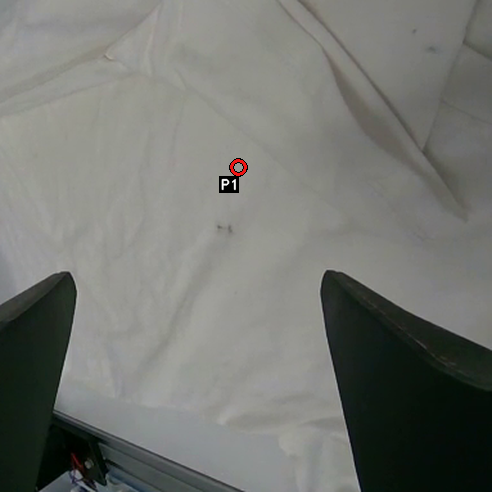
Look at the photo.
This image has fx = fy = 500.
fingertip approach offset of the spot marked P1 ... 13.1 cm.
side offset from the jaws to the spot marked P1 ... Right 2.3 cm.
